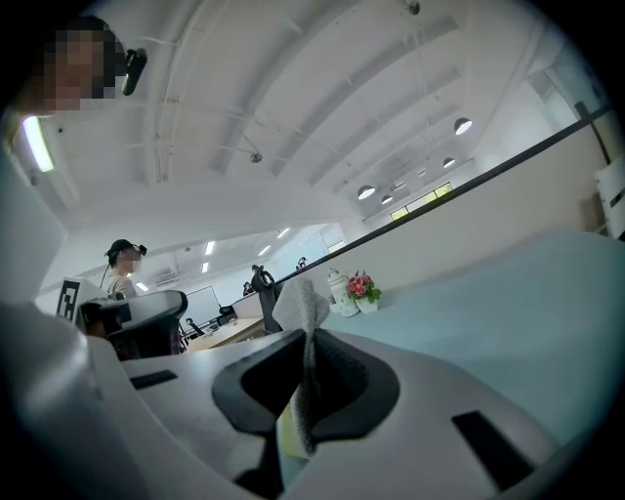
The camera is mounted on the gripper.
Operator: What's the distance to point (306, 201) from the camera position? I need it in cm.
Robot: 409 centimetres.
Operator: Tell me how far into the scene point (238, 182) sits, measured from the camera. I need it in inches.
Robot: 109 inches.
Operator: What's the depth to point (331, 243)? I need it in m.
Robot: 5.52 metres.
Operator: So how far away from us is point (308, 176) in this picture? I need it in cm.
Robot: 416 centimetres.
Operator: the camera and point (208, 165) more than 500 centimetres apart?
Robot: No.
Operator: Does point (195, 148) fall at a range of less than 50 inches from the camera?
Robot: No.
